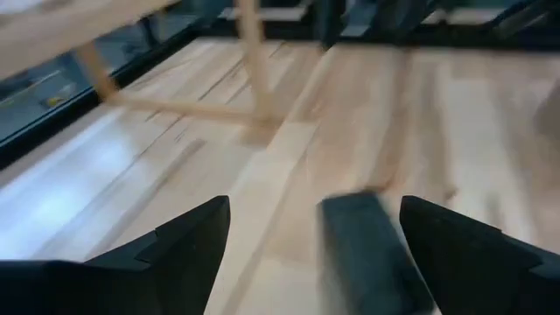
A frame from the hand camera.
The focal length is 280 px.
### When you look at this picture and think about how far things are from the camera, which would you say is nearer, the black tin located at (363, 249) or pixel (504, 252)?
Pixel (504, 252) is nearer.

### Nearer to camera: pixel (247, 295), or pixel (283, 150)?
Pixel (247, 295), by the look of it.

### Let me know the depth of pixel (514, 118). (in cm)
It's roughly 28.7 centimeters from the lens.

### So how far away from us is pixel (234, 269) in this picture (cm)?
Estimated at 19.8 centimeters.

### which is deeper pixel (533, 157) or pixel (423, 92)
Pixel (423, 92), it's more distant.

